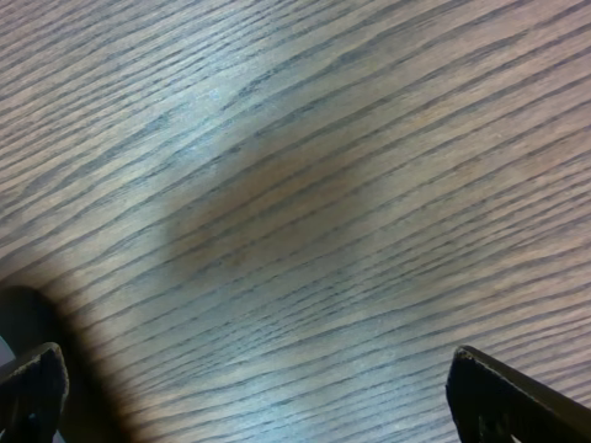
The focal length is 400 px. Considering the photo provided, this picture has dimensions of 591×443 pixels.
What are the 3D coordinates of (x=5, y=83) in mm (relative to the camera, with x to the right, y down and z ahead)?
(-124, -59, 157)

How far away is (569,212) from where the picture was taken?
0.626 ft

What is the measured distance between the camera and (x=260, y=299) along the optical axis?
0.188m

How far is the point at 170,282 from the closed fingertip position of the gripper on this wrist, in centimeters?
10.1

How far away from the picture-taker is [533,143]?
0.183 meters

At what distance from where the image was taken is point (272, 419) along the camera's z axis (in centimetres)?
20.2

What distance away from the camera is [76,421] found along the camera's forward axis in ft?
0.544

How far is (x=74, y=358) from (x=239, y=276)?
0.091 m

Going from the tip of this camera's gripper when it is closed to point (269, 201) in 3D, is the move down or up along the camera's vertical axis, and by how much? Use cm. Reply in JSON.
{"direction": "up", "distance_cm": 4.3}

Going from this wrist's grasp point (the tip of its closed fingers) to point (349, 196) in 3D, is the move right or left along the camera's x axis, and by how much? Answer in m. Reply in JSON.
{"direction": "right", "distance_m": 0.033}

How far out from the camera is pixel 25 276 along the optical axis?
0.176 m

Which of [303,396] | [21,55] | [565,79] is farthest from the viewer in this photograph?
[303,396]

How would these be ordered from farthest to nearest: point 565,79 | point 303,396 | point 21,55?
point 303,396 > point 565,79 > point 21,55

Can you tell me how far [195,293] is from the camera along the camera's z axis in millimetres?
185

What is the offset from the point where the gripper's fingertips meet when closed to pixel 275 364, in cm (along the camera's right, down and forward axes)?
(0.0, 3.6, 10.1)

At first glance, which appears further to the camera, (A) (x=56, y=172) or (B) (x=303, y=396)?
(B) (x=303, y=396)

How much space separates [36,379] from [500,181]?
0.186 meters

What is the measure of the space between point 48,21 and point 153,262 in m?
0.111

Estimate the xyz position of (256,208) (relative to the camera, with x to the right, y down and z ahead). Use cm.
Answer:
(-1.8, -0.6, 17.8)

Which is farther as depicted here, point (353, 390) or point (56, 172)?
point (353, 390)

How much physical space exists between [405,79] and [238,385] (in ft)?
0.530

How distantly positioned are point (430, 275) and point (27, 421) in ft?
0.541

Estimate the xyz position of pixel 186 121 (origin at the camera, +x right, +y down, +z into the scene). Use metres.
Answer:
(-0.047, -0.043, 0.168)

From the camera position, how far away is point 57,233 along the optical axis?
173mm

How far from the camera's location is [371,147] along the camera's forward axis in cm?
17.7

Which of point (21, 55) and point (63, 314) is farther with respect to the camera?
point (63, 314)
